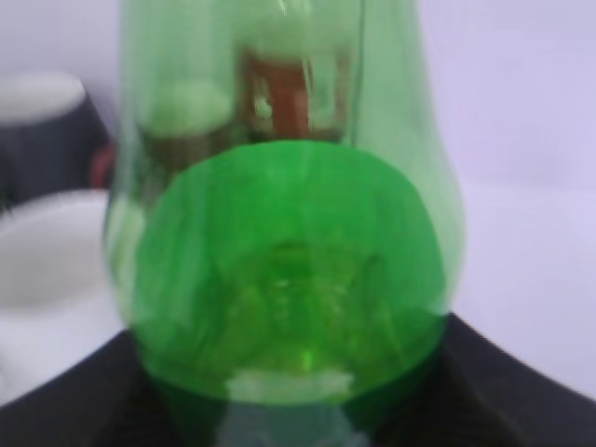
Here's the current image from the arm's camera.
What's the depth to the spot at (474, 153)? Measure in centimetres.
38.6
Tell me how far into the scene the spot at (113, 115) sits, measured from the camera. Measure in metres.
0.425
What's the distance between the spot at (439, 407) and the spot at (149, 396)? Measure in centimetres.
4.4
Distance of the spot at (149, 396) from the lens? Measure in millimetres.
68
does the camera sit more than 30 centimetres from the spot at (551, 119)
Yep.
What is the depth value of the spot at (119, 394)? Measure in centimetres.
6.7
